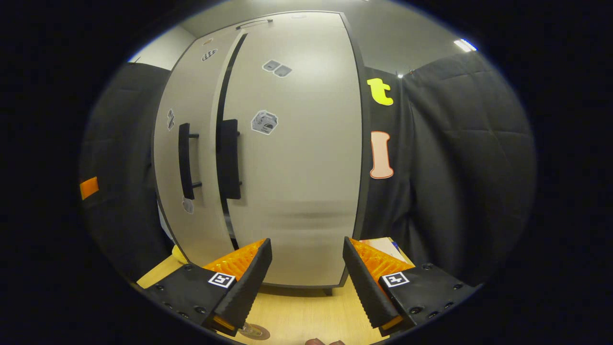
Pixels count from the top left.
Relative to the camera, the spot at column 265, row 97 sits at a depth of 21 centimeters.
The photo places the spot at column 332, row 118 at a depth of 23 centimeters.
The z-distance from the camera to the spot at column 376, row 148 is 82 centimeters.
